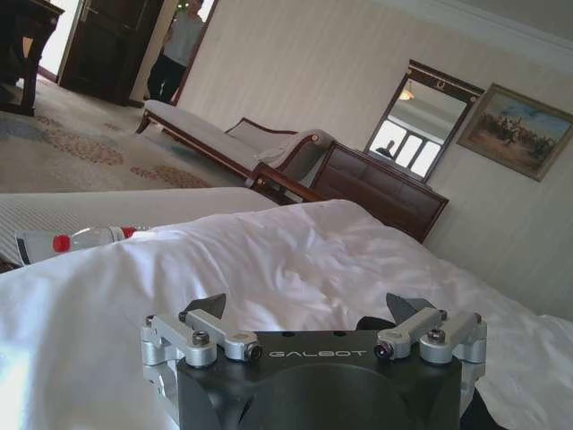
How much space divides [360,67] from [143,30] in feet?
8.661

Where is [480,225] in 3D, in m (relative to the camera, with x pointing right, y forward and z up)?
(1.786, 3.260, -0.060)

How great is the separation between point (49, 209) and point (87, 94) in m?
3.946

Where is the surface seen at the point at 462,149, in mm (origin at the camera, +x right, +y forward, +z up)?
(1615, 3253, 645)

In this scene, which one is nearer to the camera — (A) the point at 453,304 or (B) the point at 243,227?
(B) the point at 243,227

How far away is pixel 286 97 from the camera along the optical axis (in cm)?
374.0

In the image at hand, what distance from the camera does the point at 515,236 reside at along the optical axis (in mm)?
3174

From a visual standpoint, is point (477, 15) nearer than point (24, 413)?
No

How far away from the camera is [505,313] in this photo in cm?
115.9

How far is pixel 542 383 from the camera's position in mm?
720

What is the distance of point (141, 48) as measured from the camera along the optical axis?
4289 millimetres

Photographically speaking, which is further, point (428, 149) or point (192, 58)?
point (192, 58)

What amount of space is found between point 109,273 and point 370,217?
140.4cm

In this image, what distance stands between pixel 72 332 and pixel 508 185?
361.5 cm

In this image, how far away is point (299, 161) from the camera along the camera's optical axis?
319.5 centimetres

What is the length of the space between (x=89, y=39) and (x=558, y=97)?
15.026ft

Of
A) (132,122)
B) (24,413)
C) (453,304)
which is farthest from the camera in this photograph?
(132,122)

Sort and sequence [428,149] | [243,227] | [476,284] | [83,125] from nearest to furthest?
[243,227]
[476,284]
[83,125]
[428,149]

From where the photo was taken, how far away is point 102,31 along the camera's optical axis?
382.7 centimetres

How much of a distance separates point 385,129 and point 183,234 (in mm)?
3258

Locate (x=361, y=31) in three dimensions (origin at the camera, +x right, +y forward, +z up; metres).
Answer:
(0.719, 3.440, 1.830)

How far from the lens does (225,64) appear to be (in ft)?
12.900

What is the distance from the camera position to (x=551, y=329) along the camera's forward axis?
1248mm
